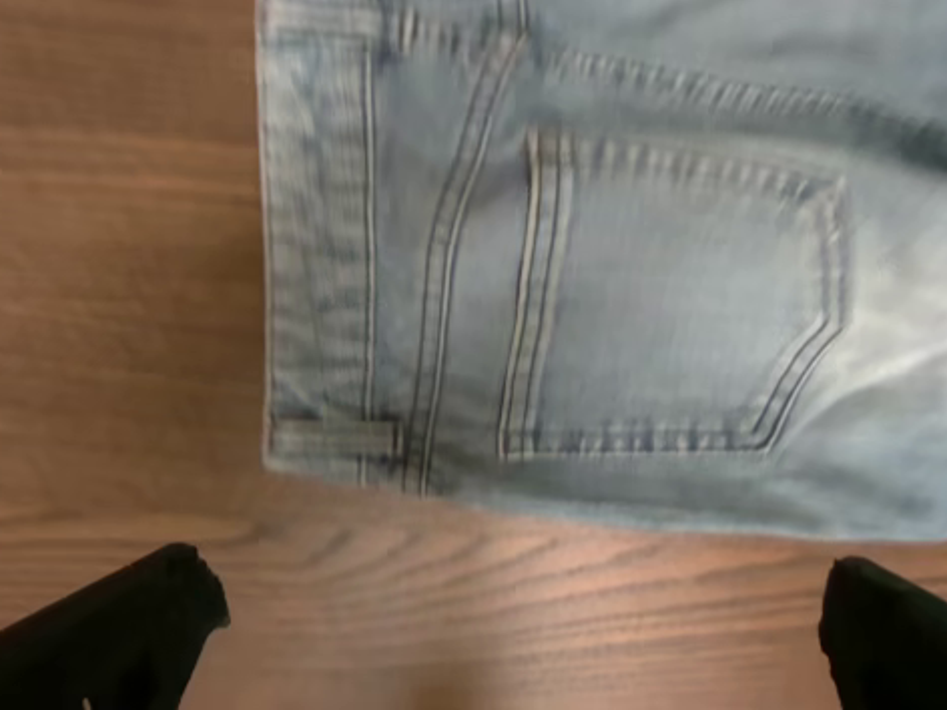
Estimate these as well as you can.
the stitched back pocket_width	13.7 cm
